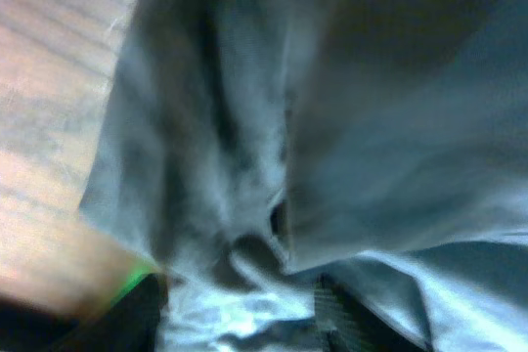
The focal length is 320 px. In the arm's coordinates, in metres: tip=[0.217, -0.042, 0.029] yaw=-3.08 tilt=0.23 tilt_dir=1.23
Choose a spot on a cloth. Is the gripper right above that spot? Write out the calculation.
Cloth: pixel (351, 108)
Going straight down, the gripper lands at: (245, 201)
Error right in the picture ≈ 0.031 m
Error up in the picture ≈ 0.043 m
Picture right, in the arm's axes = (cos(yaw), sin(yaw)) = (cos(-3.08), sin(-3.08)) = (-0.998, -0.062)
Picture up, in the arm's axes = (-sin(yaw), cos(yaw)) = (0.062, -0.998)
Move = error right × picture right + error up × picture up = 0.031 × (-0.998, -0.062) + 0.043 × (0.062, -0.998) = (-0.028, -0.045) m
Goal = tip + move = (0.217, -0.042) + (-0.028, -0.045) = (0.189, -0.087) m
Distance to move = √((-0.028)² + (-0.045)²) = 0.053 m
Lined up (within 0.02 m)? 0.053 ≥ 0.02, so no
